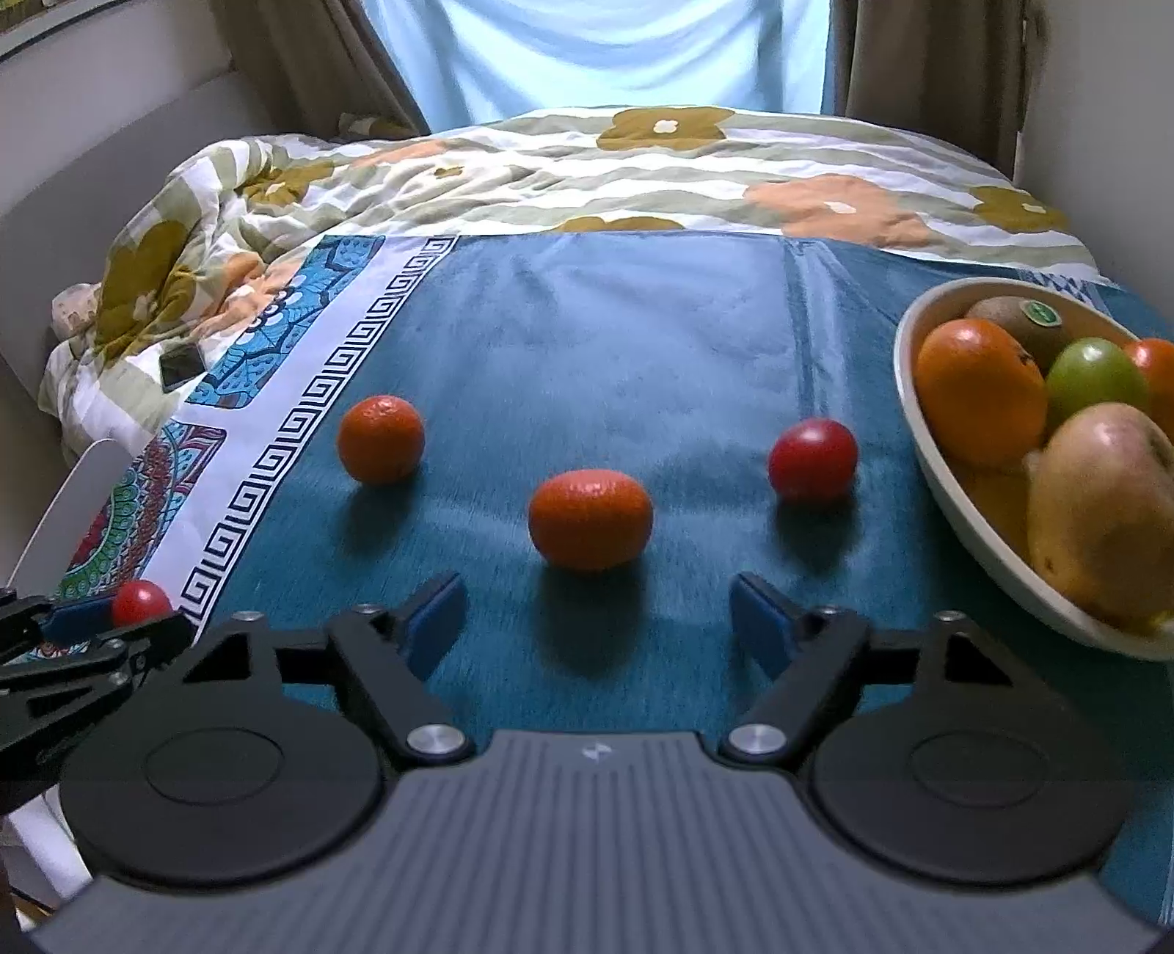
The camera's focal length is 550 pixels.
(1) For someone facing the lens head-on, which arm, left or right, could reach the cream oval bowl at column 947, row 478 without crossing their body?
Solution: left
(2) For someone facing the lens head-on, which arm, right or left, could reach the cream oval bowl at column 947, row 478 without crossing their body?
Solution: left
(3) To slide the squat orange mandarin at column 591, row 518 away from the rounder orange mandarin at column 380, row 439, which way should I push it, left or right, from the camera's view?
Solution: right
